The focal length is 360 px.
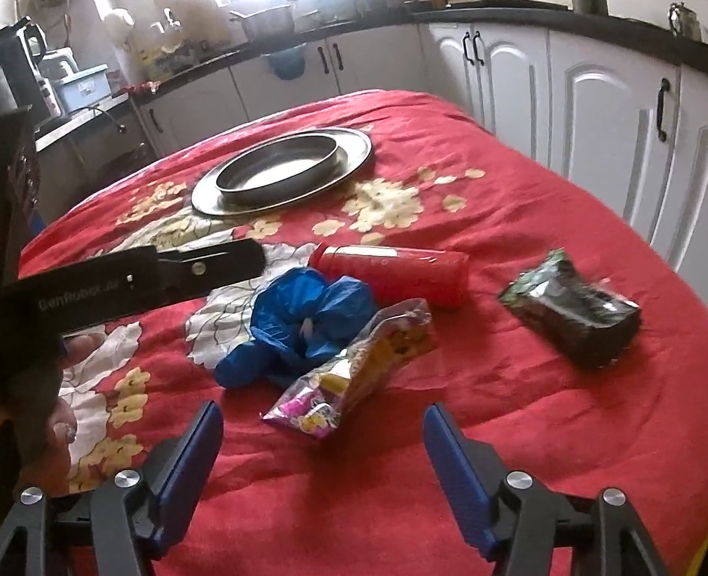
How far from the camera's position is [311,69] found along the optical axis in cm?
129.4

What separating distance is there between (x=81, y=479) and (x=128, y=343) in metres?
0.106

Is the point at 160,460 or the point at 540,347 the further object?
the point at 540,347

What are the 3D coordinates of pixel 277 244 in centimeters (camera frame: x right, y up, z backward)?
(-5.7, 3.3, -26.1)

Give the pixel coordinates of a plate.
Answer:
(281, 172)

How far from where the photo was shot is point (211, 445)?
0.327 ft

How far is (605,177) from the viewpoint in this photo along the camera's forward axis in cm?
66.2

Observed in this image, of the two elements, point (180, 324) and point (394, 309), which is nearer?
point (394, 309)

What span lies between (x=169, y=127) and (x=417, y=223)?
59.32 inches

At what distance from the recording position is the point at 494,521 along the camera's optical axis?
2.46 inches

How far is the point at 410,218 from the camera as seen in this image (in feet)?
0.826

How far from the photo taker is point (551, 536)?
52mm

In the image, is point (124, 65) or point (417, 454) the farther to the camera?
point (124, 65)

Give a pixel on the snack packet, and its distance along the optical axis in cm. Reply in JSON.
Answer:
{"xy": [356, 377], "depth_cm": 14.4}

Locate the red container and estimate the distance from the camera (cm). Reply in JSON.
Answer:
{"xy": [389, 272], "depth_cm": 19.0}

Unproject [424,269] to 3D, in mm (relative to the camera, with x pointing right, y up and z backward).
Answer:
(37, 10, -184)

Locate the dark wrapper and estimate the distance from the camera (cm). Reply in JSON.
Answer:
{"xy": [575, 313], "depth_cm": 15.0}

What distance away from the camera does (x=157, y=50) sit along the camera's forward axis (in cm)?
133.4

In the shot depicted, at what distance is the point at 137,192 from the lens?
1.427 feet

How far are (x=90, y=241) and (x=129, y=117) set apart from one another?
1.220m

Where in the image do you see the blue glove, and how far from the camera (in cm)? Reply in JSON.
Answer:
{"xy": [299, 319], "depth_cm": 18.0}

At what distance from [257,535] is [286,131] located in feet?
1.611
